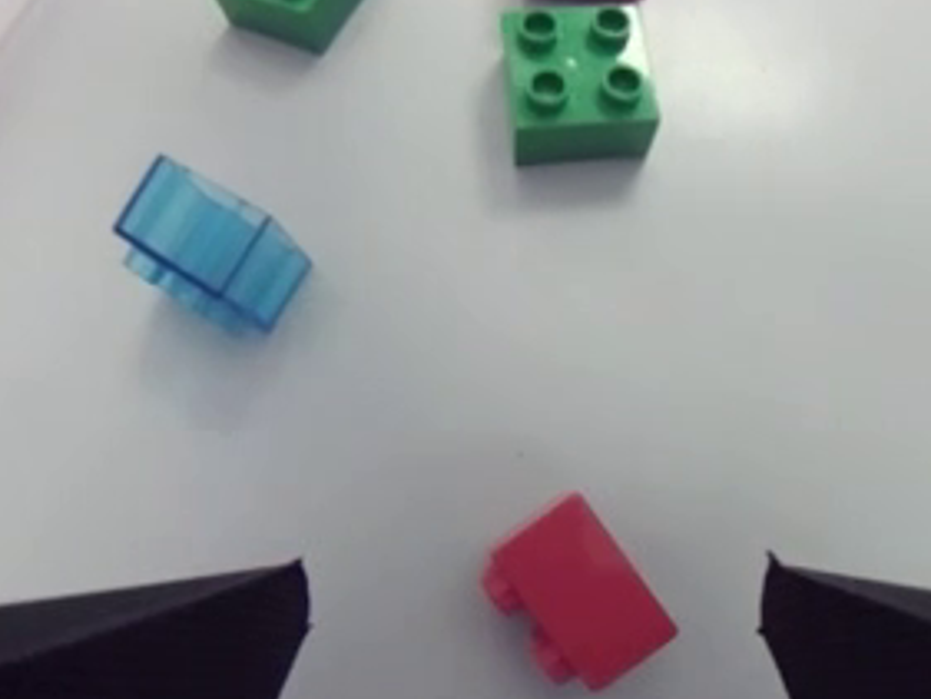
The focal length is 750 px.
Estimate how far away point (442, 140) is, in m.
0.170
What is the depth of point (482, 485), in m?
0.160
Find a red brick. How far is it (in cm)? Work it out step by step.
Location: (581, 594)
Edges: (530, 633), (628, 559)
Size in pixels = sqrt((628 - 530)**2 + (633 - 559)**2) = 123 px
Physical size ~ 2.2 cm
Depth = focal length * physical size / size in pixels = 750 * 2.2 / 123 = 13.4 cm
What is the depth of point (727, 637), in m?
0.157
